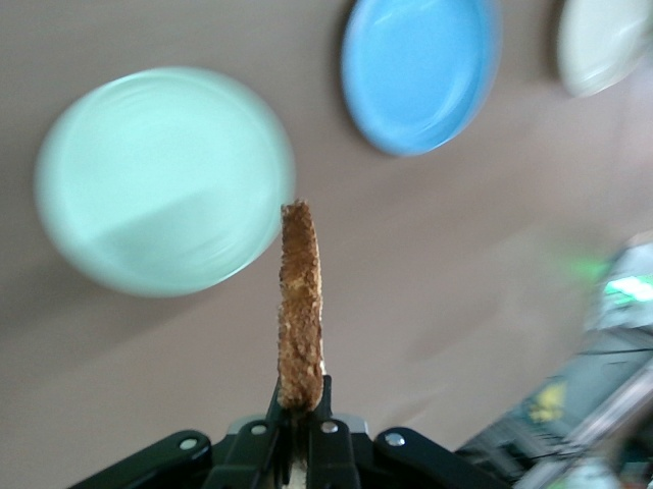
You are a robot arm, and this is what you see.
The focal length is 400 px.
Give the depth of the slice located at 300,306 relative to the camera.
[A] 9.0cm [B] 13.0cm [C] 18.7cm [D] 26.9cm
B
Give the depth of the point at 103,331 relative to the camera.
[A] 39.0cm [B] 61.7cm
A
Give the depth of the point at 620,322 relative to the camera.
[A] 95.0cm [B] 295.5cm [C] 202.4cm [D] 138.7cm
A
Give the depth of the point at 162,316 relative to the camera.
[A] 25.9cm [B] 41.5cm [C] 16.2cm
B
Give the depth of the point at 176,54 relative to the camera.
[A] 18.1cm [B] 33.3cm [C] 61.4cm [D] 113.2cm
B
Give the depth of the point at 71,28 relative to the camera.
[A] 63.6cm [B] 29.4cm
B
